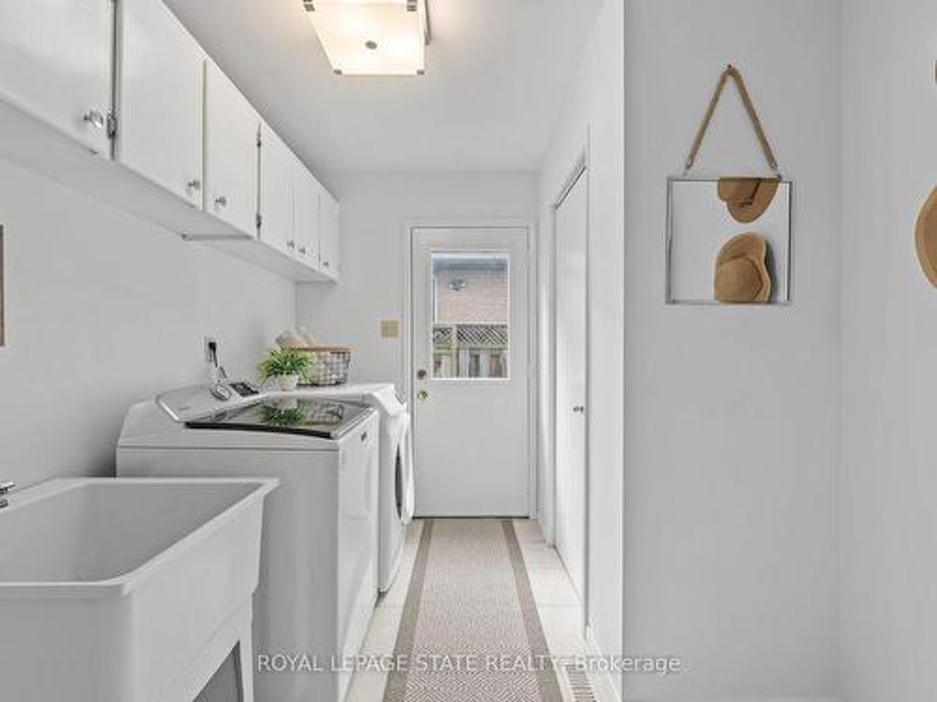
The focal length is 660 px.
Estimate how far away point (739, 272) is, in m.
1.972
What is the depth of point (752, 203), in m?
1.972
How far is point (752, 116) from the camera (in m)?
1.957
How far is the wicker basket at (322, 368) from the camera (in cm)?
354.5
